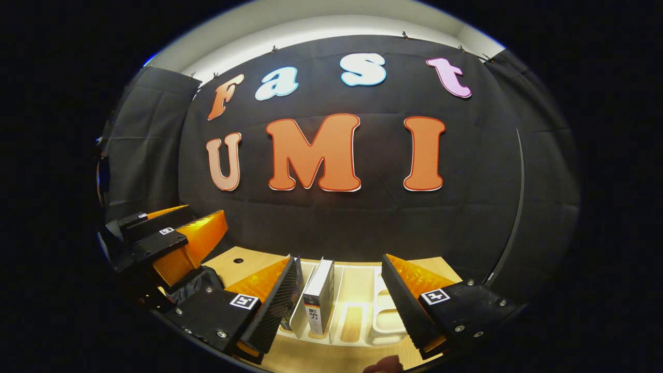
(1) Who's closer to the camera, the point at (276,81) or the point at (343,287)?
Solution: The point at (343,287).
(2) I need the actual distance from the point at (241,205) to the point at (343,287), not the on-screen one.
Solution: About 62 cm apart.
(3) Tell me the distance from the camera to the point at (241,205).
Solution: 72 cm.
(4) Which one is more distant from the lens: the point at (389,157) or the point at (297,213)?
Solution: I think the point at (297,213).
(5) The point at (467,244) is how far from the camera?
Solution: The depth is 55 cm.
(6) what is distance of the point at (336,194) to the camera
Solution: Maybe 60 cm.
